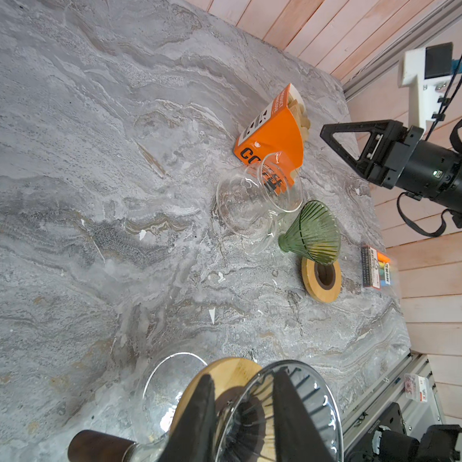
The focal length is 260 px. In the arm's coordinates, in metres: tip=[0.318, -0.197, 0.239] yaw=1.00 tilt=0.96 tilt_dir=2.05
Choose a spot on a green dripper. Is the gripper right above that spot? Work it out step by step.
Green dripper: at (318, 238)
Spot straight below the gripper: (113, 353)
Offset right in the image ~ 0.284 m
Offset up in the image ~ 0.157 m
Image right, in the arm's axes = (cos(yaw), sin(yaw)) = (cos(1.00), sin(1.00)) = (0.540, 0.841)
Image up, in the arm's axes = (-sin(yaw), cos(yaw)) = (-0.841, 0.540)
Move = offset right * image right + offset up * image up = 0.284 * (0.540, 0.841) + 0.157 * (-0.841, 0.540) = (0.021, 0.324) m
New position = tip + move = (0.318, -0.197) + (0.021, 0.324) = (0.339, 0.127) m
Distance to move = sqrt(0.021**2 + 0.324**2) = 0.325 m
Lined up (within 0.02 m)? 0.325 >= 0.02, so no
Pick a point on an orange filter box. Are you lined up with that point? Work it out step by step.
Orange filter box: at (275, 132)
Spot straight below the gripper: (113, 353)
Offset right in the image ~ 0.159 m
Offset up in the image ~ 0.274 m
Image right, in the arm's axes = (cos(yaw), sin(yaw)) = (cos(1.00), sin(1.00)) = (0.540, 0.841)
Image up, in the arm's axes = (-sin(yaw), cos(yaw)) = (-0.841, 0.540)
Move = offset right * image right + offset up * image up = 0.159 * (0.540, 0.841) + 0.274 * (-0.841, 0.540) = (-0.145, 0.282) m
New position = tip + move = (0.318, -0.197) + (-0.145, 0.282) = (0.173, 0.085) m
Distance to move = sqrt((-0.145)**2 + 0.282**2) = 0.317 m
Lined up (within 0.02 m)? 0.317 >= 0.02, so no
